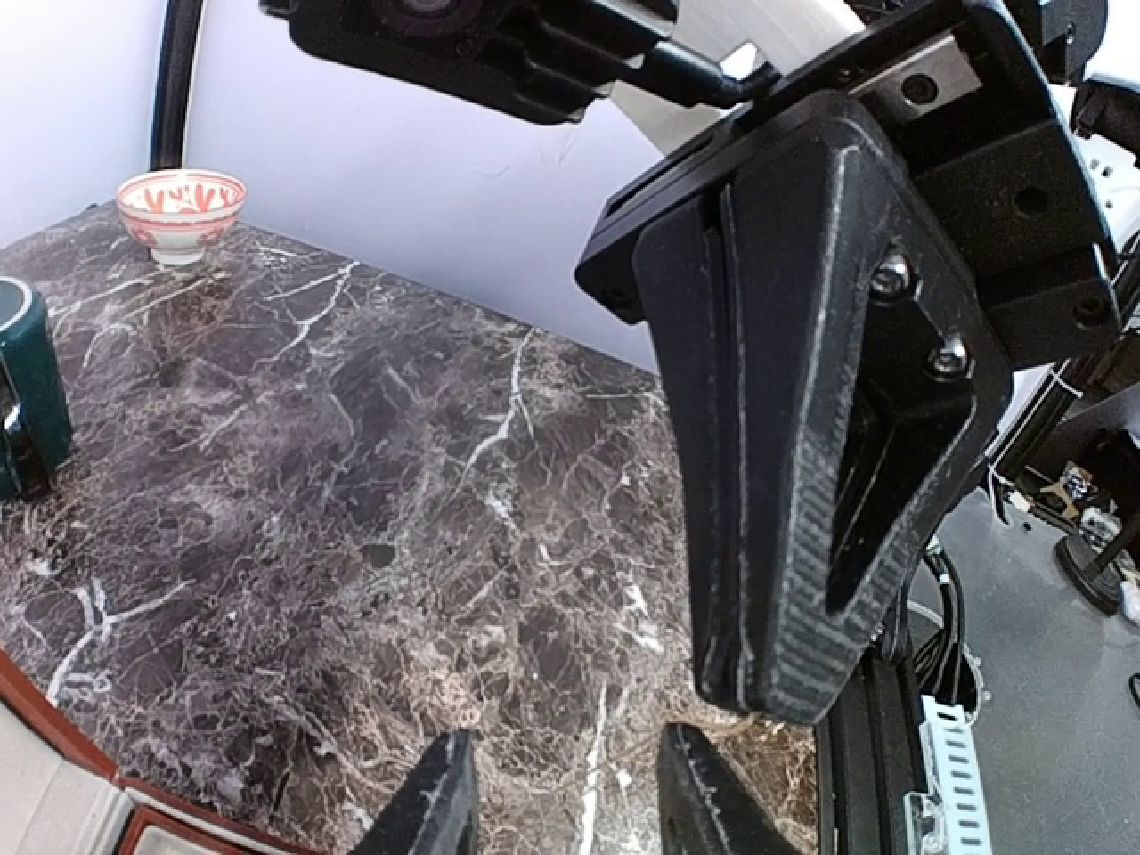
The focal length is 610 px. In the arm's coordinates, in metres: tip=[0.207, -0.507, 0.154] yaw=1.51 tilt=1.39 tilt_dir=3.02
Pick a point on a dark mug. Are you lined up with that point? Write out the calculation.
Dark mug: pixel (32, 405)
Going straight down, the gripper lands: below the picture
Gap right in the picture ~ -0.235 m
Gap up in the picture ~ 0.139 m
Picture right, in the arm's axes = (cos(yaw), sin(yaw)) = (cos(1.51), sin(1.51)) = (0.061, 0.998)
Picture up, in the arm's axes = (-sin(yaw), cos(yaw)) = (-0.998, 0.061)
Move = gap right * picture right + gap up * picture up = -0.235 * (0.061, 0.998) + 0.139 * (-0.998, 0.061) = (-0.153, -0.226) m
Goal = tip + move = (0.207, -0.507) + (-0.153, -0.226) = (0.054, -0.733) m
Length of the move = sqrt((-0.153)**2 + (-0.226)**2) = 0.273 m
Lined up (within 0.02 m)? 0.273 >= 0.02, so no
